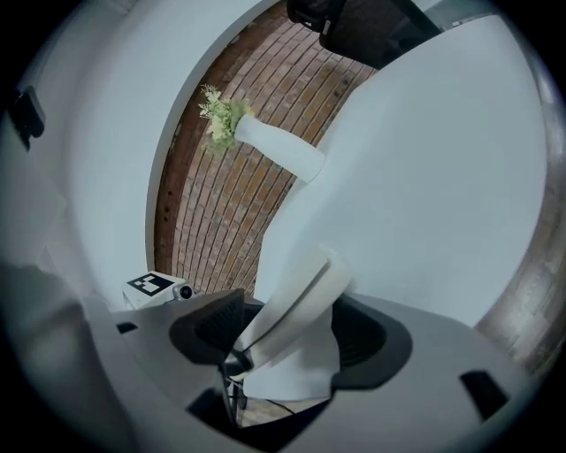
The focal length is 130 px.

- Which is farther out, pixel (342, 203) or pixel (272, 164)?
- Pixel (272, 164).
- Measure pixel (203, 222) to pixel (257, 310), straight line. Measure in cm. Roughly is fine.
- 79 centimetres.
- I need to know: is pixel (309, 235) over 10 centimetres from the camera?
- Yes.
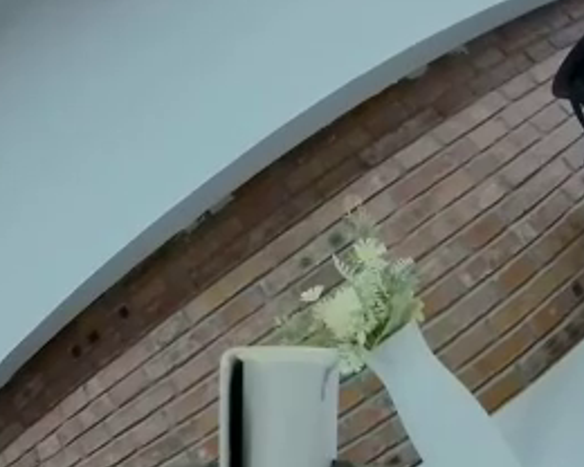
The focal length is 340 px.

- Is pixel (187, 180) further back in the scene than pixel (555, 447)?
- Yes.
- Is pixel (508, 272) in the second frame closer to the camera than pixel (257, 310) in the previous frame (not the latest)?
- No.
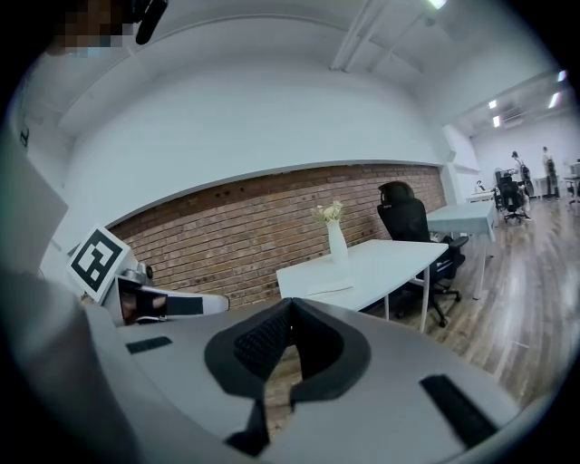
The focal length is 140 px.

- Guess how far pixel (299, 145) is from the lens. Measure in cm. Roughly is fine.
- 95 centimetres.
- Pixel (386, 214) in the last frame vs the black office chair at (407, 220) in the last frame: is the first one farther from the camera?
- Yes.
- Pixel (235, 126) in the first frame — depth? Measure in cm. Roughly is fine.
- 27 centimetres.
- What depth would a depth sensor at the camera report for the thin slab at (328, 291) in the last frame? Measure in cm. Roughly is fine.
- 44 centimetres.
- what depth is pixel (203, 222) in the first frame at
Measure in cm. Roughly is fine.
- 77 centimetres.
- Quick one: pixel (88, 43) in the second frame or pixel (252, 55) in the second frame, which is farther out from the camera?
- Pixel (88, 43) in the second frame.
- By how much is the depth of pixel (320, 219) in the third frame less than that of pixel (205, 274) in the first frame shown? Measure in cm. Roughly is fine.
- 18 centimetres.
